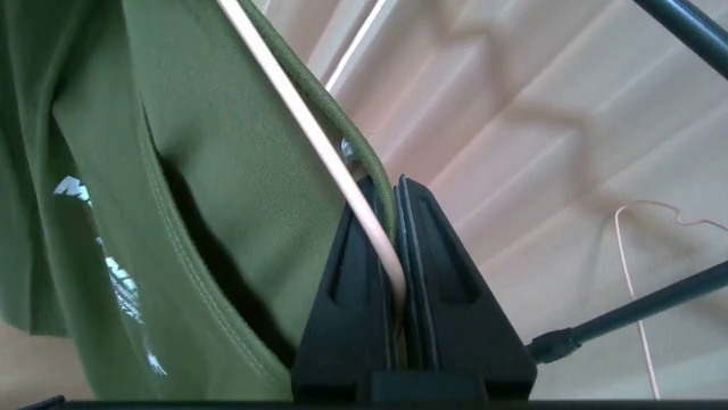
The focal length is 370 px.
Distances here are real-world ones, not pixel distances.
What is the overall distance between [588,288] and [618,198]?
0.572 feet

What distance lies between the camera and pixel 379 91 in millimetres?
652

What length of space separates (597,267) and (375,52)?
1.678 feet

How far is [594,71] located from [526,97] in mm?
91

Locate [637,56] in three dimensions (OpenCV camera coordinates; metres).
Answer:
(0.351, -0.190, 0.462)

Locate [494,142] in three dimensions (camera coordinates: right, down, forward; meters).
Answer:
(0.220, -0.104, 0.608)

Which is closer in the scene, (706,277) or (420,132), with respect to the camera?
(706,277)

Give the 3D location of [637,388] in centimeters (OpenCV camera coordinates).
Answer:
(50.3, 33.2, 66.2)

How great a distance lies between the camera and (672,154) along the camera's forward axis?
1.584 ft

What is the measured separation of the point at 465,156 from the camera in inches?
25.41

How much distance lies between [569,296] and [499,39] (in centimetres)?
45.2

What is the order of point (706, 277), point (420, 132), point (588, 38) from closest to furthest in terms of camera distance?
point (706, 277) → point (588, 38) → point (420, 132)

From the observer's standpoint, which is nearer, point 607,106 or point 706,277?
point 706,277

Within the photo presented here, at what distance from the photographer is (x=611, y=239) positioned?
574mm

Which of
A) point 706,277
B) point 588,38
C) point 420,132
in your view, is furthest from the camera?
point 420,132

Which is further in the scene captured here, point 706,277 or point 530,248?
point 530,248

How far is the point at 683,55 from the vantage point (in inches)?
17.44

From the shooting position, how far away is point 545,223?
61.8 cm

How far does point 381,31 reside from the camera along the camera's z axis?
0.603 metres

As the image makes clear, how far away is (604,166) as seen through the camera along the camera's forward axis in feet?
1.753

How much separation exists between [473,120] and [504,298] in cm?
35.4

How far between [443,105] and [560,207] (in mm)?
255

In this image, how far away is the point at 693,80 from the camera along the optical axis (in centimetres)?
44.5
